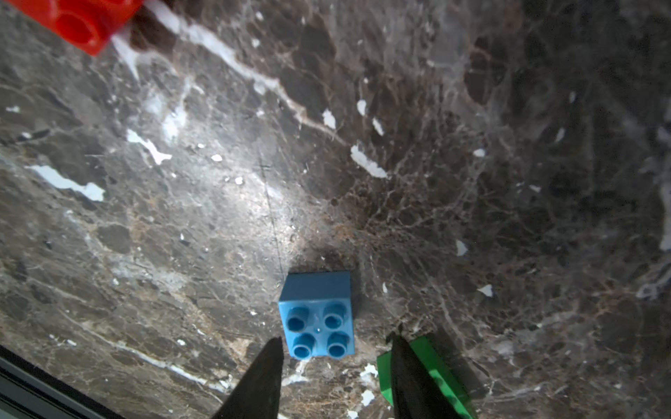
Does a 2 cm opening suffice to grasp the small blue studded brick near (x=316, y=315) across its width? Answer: No
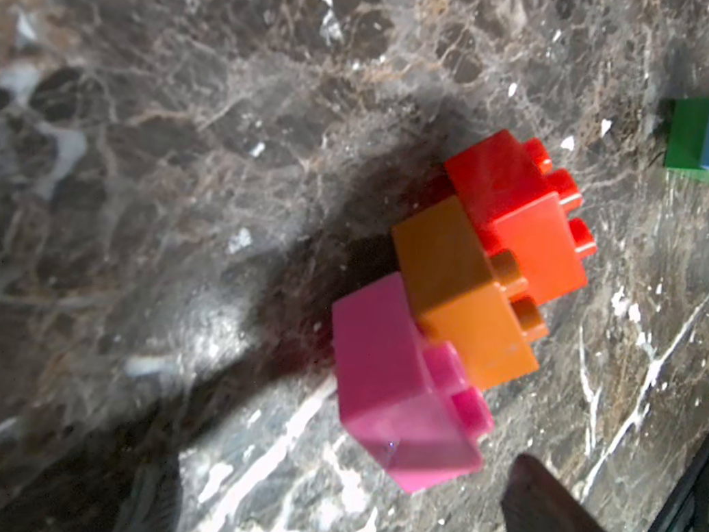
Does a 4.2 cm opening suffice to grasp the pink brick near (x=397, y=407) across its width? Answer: Yes
